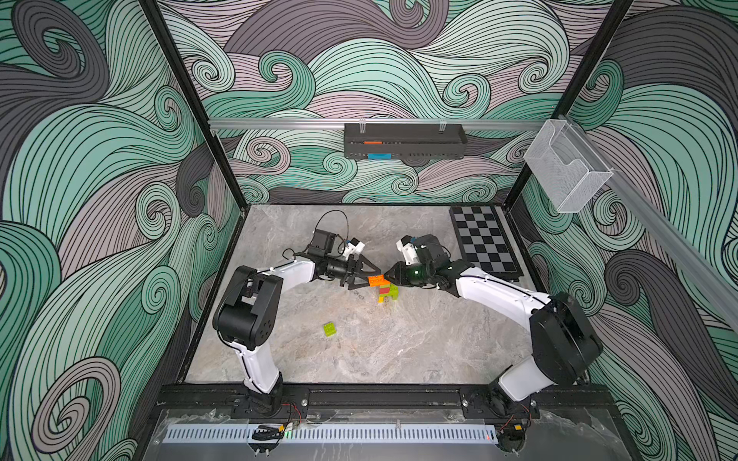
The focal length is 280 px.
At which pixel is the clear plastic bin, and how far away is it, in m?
(569, 171), 0.787 m
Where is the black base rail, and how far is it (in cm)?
(401, 400), 76.2 cm
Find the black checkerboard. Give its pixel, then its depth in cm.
(485, 241), 106.2 cm
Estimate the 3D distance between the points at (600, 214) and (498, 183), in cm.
43.7
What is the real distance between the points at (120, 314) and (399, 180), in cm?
98.1
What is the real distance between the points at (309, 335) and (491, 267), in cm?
66.0
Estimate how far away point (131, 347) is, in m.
0.678
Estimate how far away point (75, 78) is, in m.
0.549
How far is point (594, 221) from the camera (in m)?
0.824
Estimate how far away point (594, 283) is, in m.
0.824
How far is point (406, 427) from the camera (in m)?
0.712
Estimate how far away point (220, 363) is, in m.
0.817
